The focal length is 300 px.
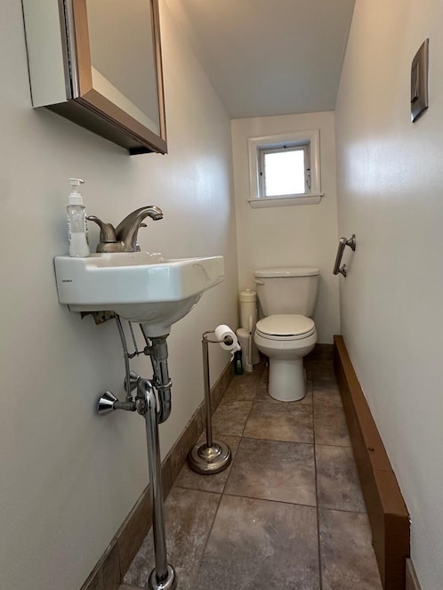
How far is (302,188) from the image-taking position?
2323 millimetres

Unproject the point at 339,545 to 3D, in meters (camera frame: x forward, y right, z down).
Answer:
(0.99, 0.37, 0.77)

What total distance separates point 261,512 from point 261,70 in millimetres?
2139

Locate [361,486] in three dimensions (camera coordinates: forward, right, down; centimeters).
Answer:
(117, 53, 71)

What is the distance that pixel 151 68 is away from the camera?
0.97 metres

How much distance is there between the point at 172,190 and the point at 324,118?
1.56 metres

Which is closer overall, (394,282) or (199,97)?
(394,282)

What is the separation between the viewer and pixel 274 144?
2.26 meters

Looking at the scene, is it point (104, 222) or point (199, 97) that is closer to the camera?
point (104, 222)

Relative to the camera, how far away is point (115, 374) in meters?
0.92

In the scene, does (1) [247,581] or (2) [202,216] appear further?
(2) [202,216]

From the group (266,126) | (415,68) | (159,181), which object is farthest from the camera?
(266,126)

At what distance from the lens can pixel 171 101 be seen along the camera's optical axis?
1.25m

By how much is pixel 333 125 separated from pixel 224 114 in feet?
2.67

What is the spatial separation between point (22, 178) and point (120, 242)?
26 centimetres

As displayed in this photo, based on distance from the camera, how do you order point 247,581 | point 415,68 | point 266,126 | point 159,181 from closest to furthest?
1. point 415,68
2. point 247,581
3. point 159,181
4. point 266,126

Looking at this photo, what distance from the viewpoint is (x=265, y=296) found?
220cm

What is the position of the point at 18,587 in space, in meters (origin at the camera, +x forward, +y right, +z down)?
(0.64, -0.38, 0.55)

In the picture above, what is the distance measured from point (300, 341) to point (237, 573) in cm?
101

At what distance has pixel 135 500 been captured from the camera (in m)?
1.04

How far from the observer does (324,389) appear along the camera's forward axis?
1975 mm

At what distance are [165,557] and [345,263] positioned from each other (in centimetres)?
154

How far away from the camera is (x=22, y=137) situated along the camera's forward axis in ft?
2.00
